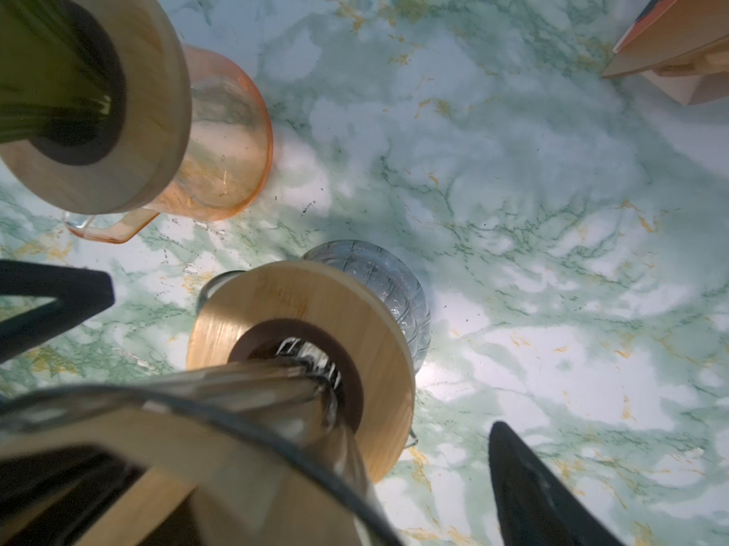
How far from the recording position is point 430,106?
192mm

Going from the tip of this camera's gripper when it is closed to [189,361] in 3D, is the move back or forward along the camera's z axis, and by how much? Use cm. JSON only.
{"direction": "forward", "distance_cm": 4.0}

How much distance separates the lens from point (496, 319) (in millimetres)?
211

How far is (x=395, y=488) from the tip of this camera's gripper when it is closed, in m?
0.203

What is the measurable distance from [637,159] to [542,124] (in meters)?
0.058

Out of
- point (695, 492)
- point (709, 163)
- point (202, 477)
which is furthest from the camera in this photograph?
point (695, 492)

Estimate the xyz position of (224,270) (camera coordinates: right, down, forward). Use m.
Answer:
(-0.111, -0.003, 0.249)

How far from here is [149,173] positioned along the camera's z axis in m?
0.132

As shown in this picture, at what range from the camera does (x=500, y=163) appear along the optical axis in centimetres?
19.0

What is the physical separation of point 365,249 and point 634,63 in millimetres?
177

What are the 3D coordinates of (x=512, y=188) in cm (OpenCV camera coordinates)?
(9.6, -5.1, 19.1)

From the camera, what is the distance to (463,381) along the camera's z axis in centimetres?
22.5

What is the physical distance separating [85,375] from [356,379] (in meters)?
0.324

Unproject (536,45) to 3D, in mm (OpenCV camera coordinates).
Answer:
(102, -127, 173)

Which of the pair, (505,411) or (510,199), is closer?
(510,199)

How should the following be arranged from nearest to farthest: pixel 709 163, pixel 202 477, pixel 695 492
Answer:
pixel 202 477, pixel 709 163, pixel 695 492

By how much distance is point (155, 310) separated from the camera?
27.2 centimetres

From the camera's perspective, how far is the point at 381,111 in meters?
0.199

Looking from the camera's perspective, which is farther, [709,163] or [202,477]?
[709,163]

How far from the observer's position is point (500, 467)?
83 millimetres

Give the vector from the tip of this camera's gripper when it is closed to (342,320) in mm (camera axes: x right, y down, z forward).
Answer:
(-11, -31, 22)

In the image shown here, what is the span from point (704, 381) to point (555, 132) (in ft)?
0.597

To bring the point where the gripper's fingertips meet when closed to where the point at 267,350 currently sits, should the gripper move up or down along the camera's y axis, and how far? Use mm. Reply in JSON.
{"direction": "up", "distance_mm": 18}

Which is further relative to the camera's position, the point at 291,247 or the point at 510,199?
the point at 291,247

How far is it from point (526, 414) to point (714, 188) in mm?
176

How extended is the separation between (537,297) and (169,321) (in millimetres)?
294

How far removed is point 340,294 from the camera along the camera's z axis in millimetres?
116
